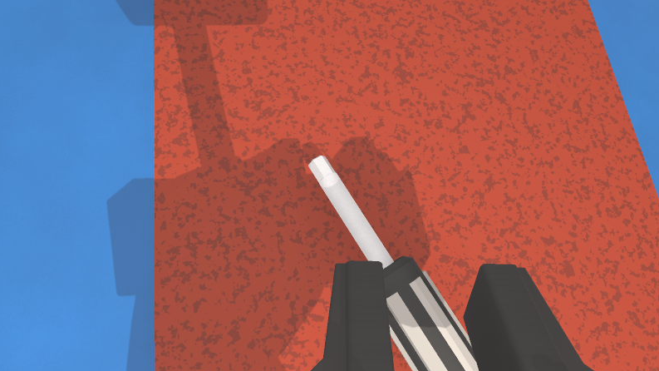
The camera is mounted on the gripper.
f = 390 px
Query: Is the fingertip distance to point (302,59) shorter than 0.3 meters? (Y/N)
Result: Y.
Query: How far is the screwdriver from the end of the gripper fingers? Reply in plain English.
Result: Approximately 0.052 meters.
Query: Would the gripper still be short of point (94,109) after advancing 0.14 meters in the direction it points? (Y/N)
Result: N.
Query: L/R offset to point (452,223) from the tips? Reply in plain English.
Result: My estimate is 0.032 meters to the right.
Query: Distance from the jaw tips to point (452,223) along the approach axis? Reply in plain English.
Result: Point (452,223): 0.078 meters.
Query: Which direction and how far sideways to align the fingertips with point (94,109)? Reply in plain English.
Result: Estimate: 0.139 meters to the left.
